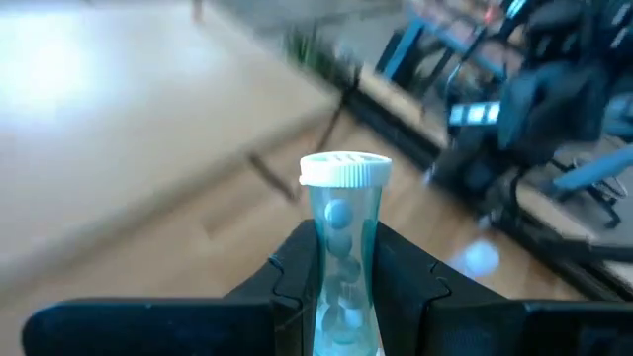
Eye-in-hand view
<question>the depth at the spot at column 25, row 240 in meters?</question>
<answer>It's 0.131 m away.</answer>
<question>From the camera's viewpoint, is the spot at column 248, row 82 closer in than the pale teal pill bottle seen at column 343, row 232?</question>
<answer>no</answer>
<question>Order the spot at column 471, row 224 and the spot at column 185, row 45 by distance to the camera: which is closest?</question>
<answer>It looks like the spot at column 185, row 45 is nearer.</answer>
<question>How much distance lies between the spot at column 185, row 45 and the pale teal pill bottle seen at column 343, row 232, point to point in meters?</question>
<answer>Roughly 0.241 m in a straight line.</answer>
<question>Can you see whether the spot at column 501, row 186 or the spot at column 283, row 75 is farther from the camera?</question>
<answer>The spot at column 501, row 186, by depth.</answer>
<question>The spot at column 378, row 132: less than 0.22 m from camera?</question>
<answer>no</answer>
